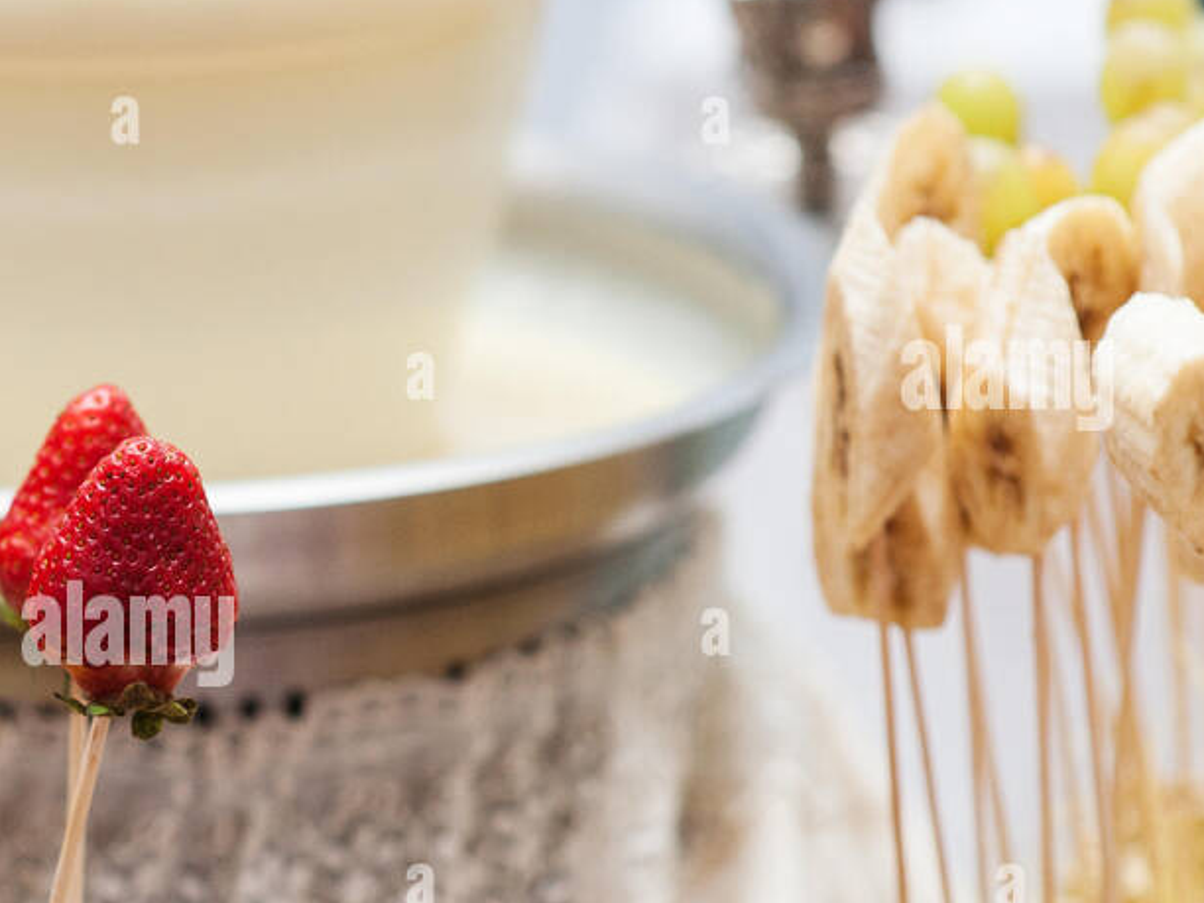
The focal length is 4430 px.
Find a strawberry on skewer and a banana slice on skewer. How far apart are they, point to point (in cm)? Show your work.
Strawberry on skewer: at (126, 667), depth ≈ 61.7 cm
Banana slice on skewer: at (868, 388), depth ≈ 64.3 cm
Offset in the image plane ≈ 11.5 cm
Depth offset = 64.3 - 61.7 = 2.6 cm
Distance = √(offset in the image plane² + depth offset²) = √(11.5² + 2.6²) = 11.8 cm
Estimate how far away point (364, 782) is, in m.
0.81
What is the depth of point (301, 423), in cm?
82.3
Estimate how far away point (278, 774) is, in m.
0.80
